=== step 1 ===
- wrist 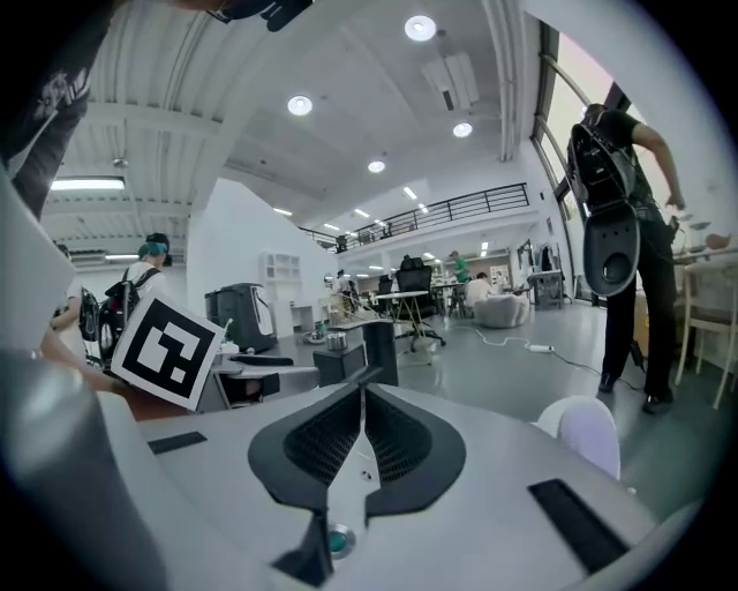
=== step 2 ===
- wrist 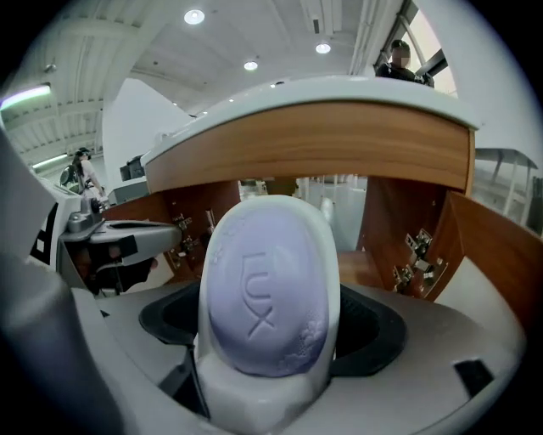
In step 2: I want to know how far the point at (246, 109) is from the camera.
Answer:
The depth is 0.11 m.
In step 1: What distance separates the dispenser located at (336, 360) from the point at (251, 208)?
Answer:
~4.44 m
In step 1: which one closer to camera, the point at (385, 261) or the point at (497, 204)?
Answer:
The point at (497, 204).
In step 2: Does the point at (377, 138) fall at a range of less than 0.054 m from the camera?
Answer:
No
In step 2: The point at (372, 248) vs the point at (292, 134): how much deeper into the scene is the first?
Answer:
0.23 m.
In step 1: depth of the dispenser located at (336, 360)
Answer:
Estimated at 0.25 m.
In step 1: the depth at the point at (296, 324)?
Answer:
It's about 4.10 m away.
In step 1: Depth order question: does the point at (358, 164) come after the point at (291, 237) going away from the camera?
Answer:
Yes
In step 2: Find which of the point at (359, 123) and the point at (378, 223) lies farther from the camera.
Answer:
The point at (378, 223) is the farther one.
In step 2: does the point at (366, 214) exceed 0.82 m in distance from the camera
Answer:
No
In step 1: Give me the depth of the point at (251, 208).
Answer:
Approximately 3.26 m.
